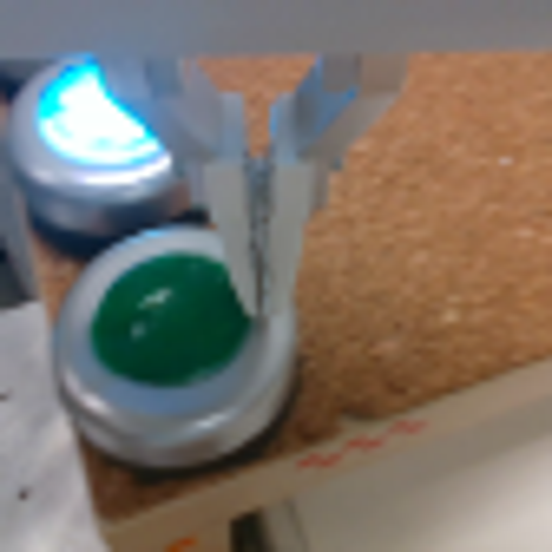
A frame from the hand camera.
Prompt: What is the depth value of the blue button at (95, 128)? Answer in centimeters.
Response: 20.8 cm

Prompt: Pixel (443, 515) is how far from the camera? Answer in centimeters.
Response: 30.1 cm

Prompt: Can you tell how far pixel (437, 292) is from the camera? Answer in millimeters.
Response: 233 mm

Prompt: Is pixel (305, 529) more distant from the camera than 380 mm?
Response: no

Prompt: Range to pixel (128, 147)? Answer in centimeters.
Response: 20.6 cm

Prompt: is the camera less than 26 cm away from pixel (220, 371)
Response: yes

